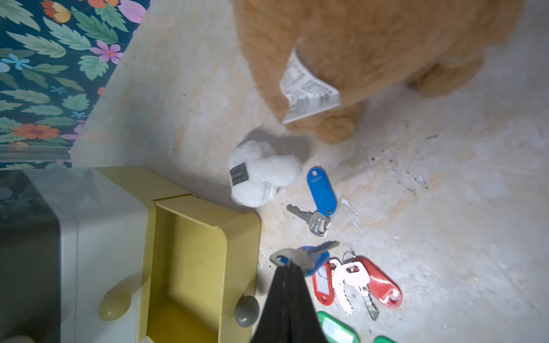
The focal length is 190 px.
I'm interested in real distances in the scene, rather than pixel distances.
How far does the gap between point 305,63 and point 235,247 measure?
0.617 feet

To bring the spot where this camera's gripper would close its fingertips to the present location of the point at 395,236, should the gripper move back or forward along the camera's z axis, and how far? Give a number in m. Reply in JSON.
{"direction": "forward", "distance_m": 0.076}

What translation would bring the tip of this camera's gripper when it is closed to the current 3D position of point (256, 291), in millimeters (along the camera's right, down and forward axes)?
(-36, 105, 162)

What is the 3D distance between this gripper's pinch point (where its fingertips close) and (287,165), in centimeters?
10.5

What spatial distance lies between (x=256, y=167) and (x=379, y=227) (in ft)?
0.42

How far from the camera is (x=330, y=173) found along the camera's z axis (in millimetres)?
199

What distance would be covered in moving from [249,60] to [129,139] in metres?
0.46

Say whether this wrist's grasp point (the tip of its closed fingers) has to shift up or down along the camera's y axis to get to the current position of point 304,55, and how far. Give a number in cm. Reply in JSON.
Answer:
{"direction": "up", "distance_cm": 9.0}

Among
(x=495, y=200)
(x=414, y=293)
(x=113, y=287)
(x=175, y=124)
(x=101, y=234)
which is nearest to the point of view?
(x=495, y=200)

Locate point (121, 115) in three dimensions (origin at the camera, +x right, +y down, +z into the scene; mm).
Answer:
(-374, -113, 443)

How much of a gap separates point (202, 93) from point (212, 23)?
0.309 ft

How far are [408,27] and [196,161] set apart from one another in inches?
12.06

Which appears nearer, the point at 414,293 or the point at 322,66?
the point at 322,66

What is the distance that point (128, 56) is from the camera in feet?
1.36

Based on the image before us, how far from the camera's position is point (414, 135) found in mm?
161

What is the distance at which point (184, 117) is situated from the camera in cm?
32.1

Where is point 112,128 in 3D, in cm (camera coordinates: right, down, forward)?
(-41.7, -9.0, 47.0)

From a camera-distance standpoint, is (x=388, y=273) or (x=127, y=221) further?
(x=127, y=221)

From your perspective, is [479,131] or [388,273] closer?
[479,131]

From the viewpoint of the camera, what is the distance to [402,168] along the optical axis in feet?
0.55

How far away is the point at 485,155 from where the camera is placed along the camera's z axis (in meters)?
0.14

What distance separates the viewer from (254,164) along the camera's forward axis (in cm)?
20.0

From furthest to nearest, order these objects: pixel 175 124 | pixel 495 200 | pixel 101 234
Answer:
pixel 175 124
pixel 101 234
pixel 495 200

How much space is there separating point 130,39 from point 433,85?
0.59m

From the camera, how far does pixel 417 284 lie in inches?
6.47

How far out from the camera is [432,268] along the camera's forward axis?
0.519 ft

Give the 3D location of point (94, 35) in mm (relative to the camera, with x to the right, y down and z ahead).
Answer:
(-399, -259, 404)
